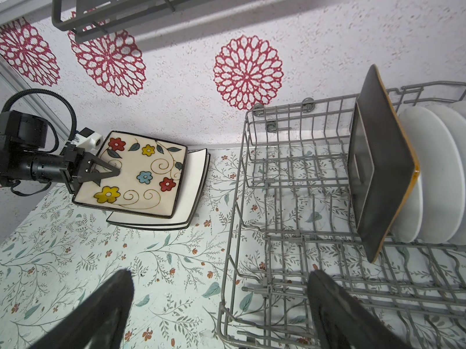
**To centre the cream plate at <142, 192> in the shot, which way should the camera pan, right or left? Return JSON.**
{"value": "left"}

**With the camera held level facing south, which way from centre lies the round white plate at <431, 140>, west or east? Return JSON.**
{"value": "west"}

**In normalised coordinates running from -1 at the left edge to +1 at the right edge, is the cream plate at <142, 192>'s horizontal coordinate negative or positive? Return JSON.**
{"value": "negative"}

